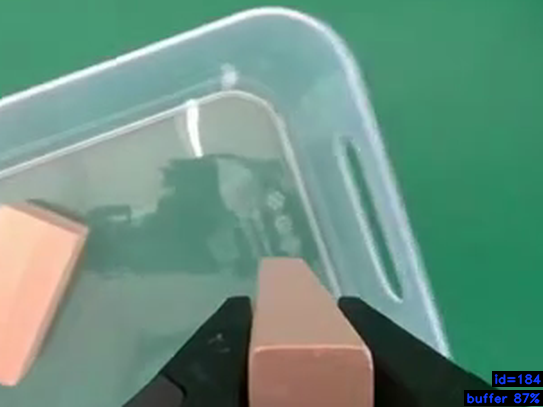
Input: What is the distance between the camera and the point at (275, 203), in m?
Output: 0.246 m.
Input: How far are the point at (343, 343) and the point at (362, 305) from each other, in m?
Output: 0.029 m.
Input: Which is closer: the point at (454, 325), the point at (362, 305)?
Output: The point at (362, 305).
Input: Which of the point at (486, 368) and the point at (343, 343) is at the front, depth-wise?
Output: The point at (343, 343).
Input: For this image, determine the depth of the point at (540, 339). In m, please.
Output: 0.270 m.
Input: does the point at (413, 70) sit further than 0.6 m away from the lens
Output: No.
